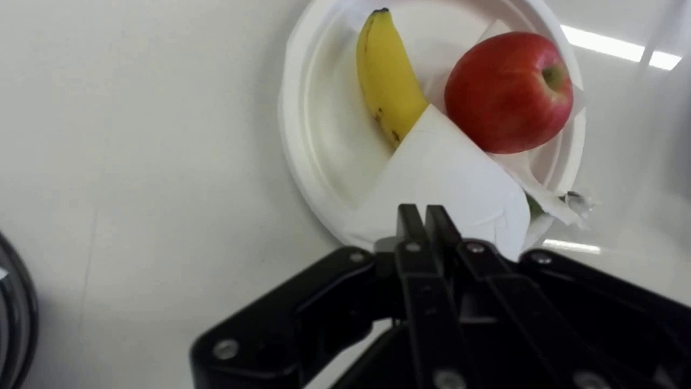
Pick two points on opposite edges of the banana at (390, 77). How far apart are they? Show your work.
Real span ≈ 3.4 cm
Edges: (361, 90), (412, 68)
Span in the image = √((412 − 361)² + (90 − 68)²) = 56 px
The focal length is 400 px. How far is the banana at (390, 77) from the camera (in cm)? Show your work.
Distance from the camera = focal length × real span / span in the image = 400 × 3.4 / 56 = 24.3 cm
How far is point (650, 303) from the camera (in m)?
0.101
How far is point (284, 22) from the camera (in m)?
0.263
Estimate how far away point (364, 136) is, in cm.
27.5
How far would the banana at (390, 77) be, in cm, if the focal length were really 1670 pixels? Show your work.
Distance from the camera = focal length × real span / span in the image = 1670 × 3.4 / 56 = 101.4 cm
